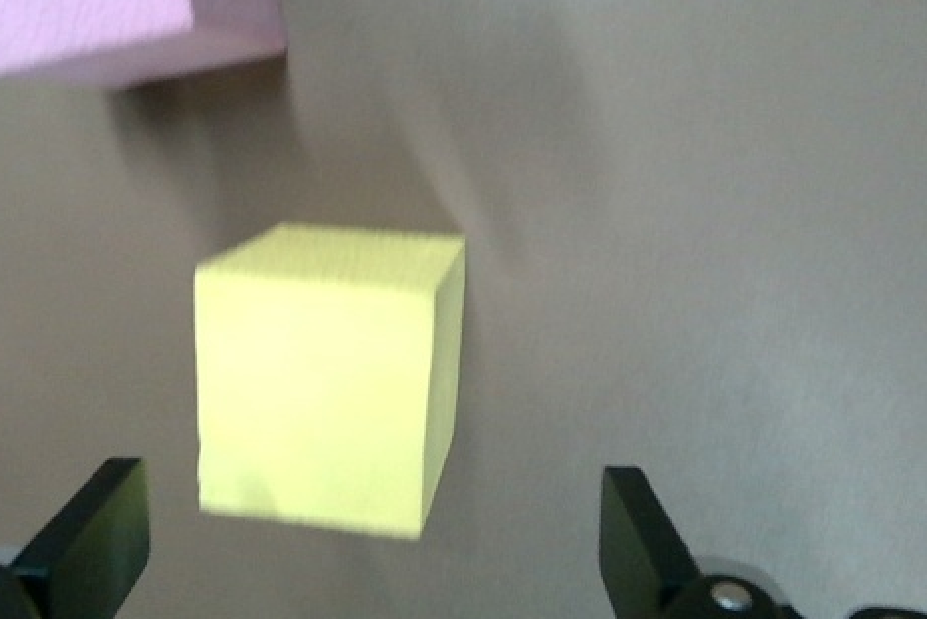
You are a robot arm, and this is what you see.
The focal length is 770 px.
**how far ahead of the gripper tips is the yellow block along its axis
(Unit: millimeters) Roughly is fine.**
24

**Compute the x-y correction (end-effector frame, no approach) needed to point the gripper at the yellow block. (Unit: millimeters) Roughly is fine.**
13 left / 33 up

